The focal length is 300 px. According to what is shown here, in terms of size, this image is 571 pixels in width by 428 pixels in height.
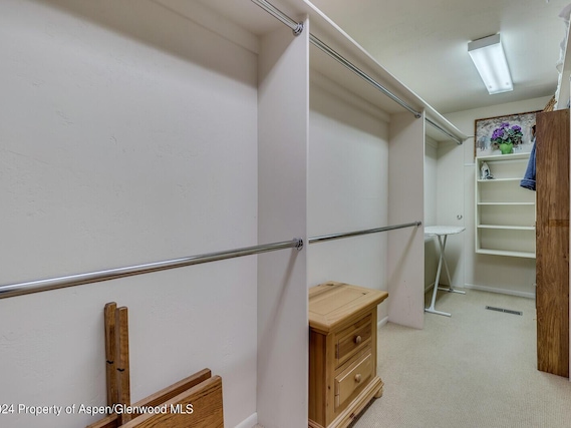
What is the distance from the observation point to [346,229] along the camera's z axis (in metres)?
2.42

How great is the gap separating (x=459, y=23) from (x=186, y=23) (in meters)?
1.96

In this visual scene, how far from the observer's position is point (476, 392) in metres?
1.87

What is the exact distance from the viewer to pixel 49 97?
97cm

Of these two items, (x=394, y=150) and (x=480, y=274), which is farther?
(x=480, y=274)

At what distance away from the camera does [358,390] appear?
1.73 metres

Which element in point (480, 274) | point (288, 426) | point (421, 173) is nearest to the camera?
point (288, 426)

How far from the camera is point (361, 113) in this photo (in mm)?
2582

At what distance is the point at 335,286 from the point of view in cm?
211

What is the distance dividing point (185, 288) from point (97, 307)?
33cm

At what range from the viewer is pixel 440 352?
7.83 ft

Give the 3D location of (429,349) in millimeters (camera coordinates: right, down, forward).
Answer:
(1217, 1145, 2441)

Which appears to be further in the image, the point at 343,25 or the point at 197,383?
the point at 343,25

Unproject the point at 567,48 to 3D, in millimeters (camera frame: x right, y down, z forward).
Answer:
(1682, -987, 1681)

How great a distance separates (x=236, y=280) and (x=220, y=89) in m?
0.96

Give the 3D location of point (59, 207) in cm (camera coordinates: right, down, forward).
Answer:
(-73, -2, 99)

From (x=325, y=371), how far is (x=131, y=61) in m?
1.64

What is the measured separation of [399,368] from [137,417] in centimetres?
183

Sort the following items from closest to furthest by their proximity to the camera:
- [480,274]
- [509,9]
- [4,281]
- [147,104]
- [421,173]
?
[4,281]
[147,104]
[509,9]
[421,173]
[480,274]

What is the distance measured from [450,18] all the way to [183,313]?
2.56m

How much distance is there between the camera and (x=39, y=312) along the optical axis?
96cm

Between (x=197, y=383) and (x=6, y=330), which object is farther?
(x=197, y=383)

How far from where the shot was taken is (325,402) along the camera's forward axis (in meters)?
1.50
